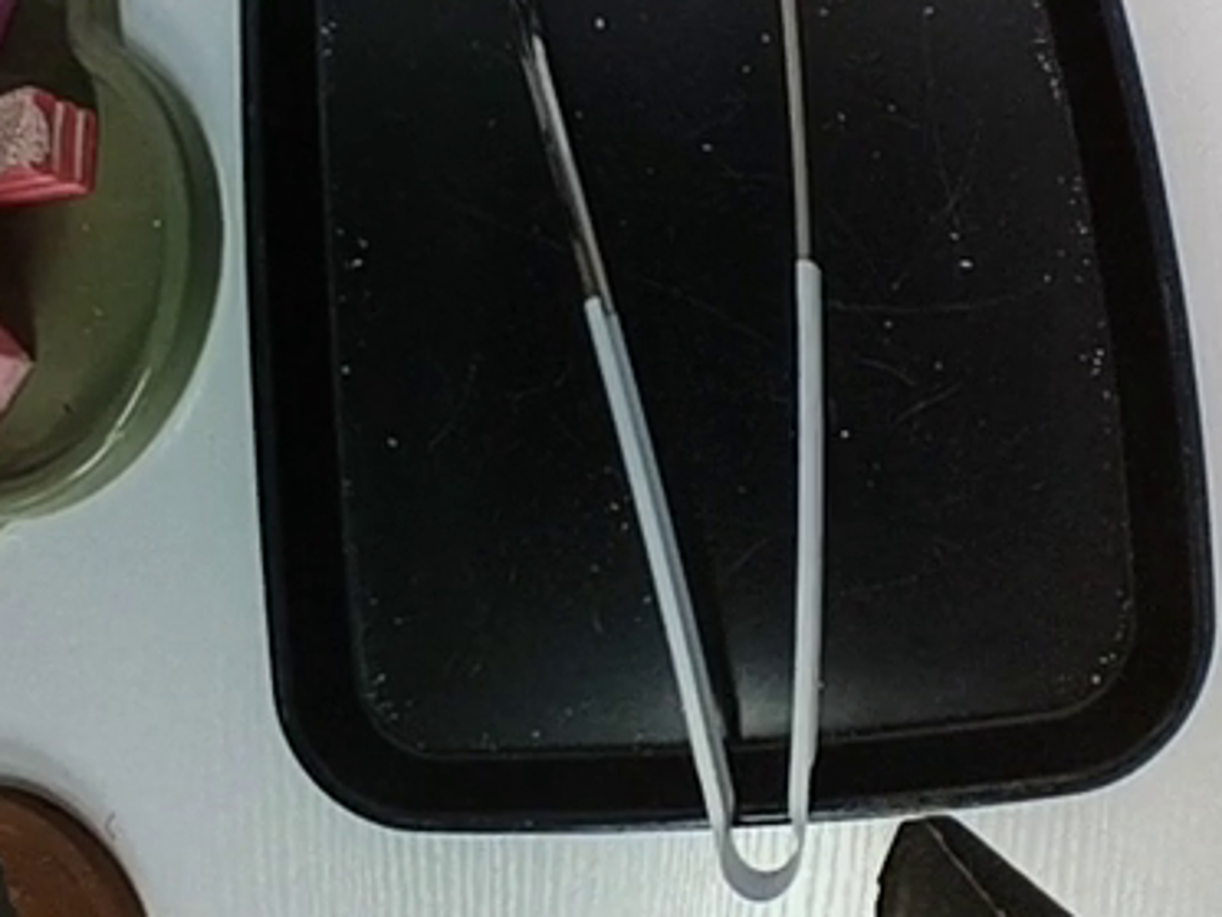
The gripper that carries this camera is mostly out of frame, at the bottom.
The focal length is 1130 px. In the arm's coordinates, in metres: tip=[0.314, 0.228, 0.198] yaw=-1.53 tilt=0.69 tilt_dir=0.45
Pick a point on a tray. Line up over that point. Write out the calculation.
Tray: at (1003, 195)
Spot straight below the gripper: (691, 647)
Error right in the image ≈ 0.090 m
Error up in the image ≈ 0.111 m
Image right, in the arm's axes = (cos(yaw), sin(yaw)) = (cos(-1.53), sin(-1.53)) = (0.041, -0.999)
Image up, in the arm's axes = (-sin(yaw), cos(yaw)) = (0.999, 0.041)
Move = error right * image right + error up * image up = 0.090 * (0.041, -0.999) + 0.111 * (0.999, 0.041) = (0.115, -0.085) m
Target = tip + move = (0.314, 0.228) + (0.115, -0.085) = (0.429, 0.143) m
Distance to move = sqrt(0.115^2 + (-0.085)^2) = 0.143 m
Already lined up (within 0.02 m)? 0.143 >= 0.02, so no
